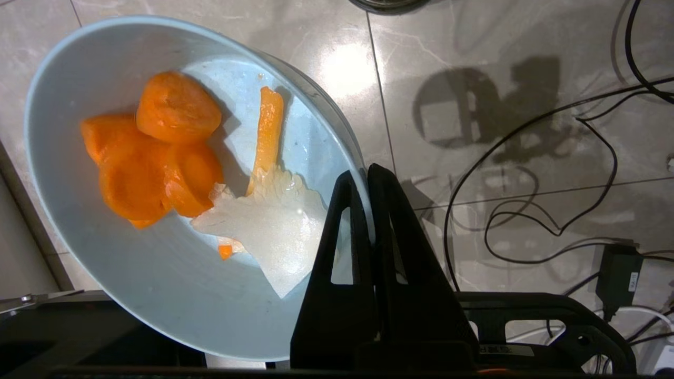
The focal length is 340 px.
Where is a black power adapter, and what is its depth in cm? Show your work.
Position in the image: (621, 257)
Opposite edges: (618, 308), (620, 244)
Apparent span = √((620 − 618)² + (308 − 244)²) = 64 px
Real span ≈ 12.6 cm
Distance = focal length × real span / apparent span = 340 × 12.6 / 64 = 66.9 cm
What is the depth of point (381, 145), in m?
0.67
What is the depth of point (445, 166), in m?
0.66
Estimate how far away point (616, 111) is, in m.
0.57
